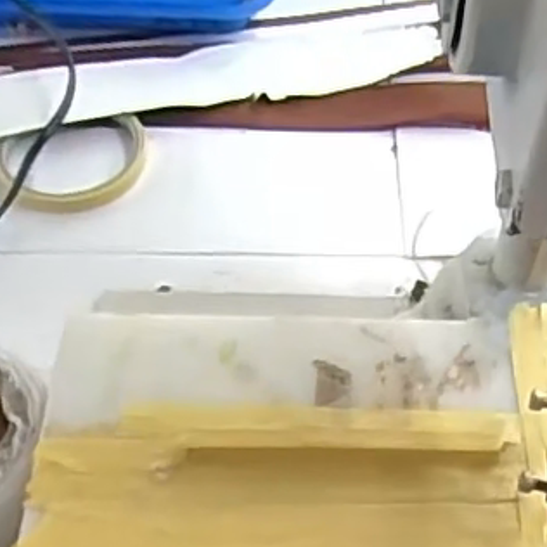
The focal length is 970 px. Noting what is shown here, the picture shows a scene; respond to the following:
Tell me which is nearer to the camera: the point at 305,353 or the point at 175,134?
the point at 305,353

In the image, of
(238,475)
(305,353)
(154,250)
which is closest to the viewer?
(238,475)

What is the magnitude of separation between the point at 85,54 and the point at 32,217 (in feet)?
0.357

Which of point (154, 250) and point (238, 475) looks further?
point (154, 250)

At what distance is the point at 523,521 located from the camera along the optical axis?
1.237 ft

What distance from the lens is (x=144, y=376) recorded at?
1.407ft

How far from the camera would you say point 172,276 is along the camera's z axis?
544mm

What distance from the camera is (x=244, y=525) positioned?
381mm

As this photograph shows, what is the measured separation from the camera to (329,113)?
0.624m

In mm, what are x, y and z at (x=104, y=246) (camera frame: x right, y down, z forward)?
(-94, -14, 559)

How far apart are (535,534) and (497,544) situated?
1.6cm

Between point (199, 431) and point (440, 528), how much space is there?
0.108 m

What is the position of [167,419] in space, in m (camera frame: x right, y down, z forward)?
(-0.045, 0.062, 0.414)

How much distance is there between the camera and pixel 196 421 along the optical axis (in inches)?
16.21

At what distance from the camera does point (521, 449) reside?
397mm

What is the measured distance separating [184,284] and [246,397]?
132 mm

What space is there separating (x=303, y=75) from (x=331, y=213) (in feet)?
0.359

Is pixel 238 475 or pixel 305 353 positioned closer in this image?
pixel 238 475

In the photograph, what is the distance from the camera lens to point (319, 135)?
61.3 cm

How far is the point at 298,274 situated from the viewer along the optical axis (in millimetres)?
548

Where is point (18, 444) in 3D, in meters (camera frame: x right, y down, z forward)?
(-0.110, 0.075, 0.428)

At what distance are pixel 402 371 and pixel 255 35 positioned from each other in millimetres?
316

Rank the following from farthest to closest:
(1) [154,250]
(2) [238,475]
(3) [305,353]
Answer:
(1) [154,250] > (3) [305,353] > (2) [238,475]
